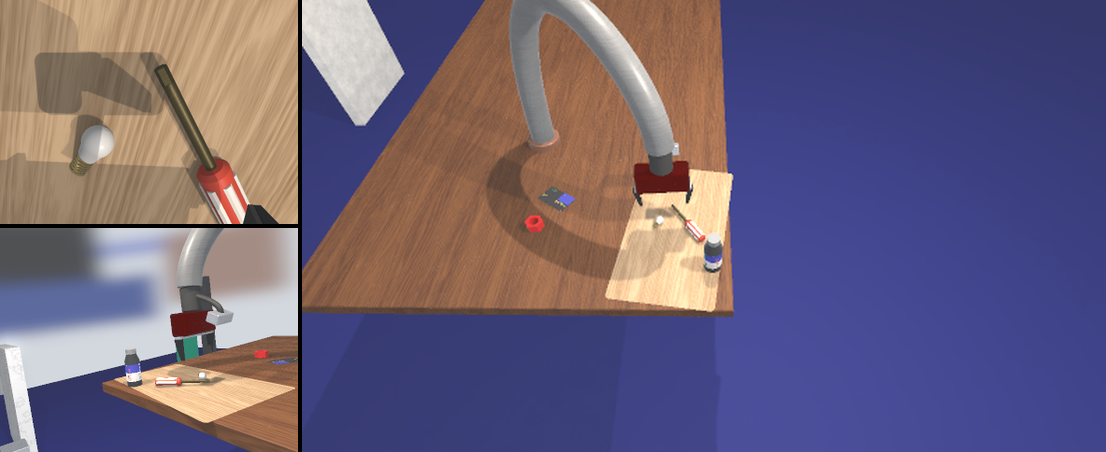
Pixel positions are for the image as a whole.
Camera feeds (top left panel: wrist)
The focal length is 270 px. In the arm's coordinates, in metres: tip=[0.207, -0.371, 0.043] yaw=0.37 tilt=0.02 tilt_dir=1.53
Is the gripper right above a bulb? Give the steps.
Bulb: pixel (92, 149)
Where the gripper would land: (123, 131)
Error right in the picture ≈ -0.017 m
Error up in the picture ≈ -0.002 m
Picture right, in the arm's axes = (cos(yaw), sin(yaw)) = (cos(0.37), sin(0.37)) = (0.932, 0.362)
Picture up, in the arm's axes = (-sin(yaw), cos(yaw)) = (-0.362, 0.932)
Move = error right × picture right + error up × picture up = -0.017 × (0.932, 0.362) + (-0.002) × (-0.362, 0.932) = (-0.015, -0.008) m
Target = tip + move = (0.207, -0.371) + (-0.015, -0.008) = (0.192, -0.379) m
Length of the move = √((-0.015)² + (-0.008)²) = 0.017 m
Lined up (within 0.02 m)? 0.017 < 0.02, so yes
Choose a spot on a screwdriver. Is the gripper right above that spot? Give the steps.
Screwdriver: pixel (212, 171)
Where the gripper would land: (123, 131)
Error right in the picture ≈ 0.054 m
Error up in the picture ≈ -0.016 m
Picture right, in the arm's axes = (cos(yaw), sin(yaw)) = (cos(0.37), sin(0.37)) = (0.932, 0.362)
Picture up, in the arm's axes = (-sin(yaw), cos(yaw)) = (-0.362, 0.932)
Move = error right × picture right + error up × picture up = 0.054 × (0.932, 0.362) + (-0.016) × (-0.362, 0.932) = (0.056, 0.005) m
Target = tip + move = (0.207, -0.371) + (0.056, 0.005) = (0.263, -0.366) m
Length of the move = √(0.056² + 0.005²) = 0.056 m
Lined up (within 0.02 m)? 0.056 ≥ 0.02, so no
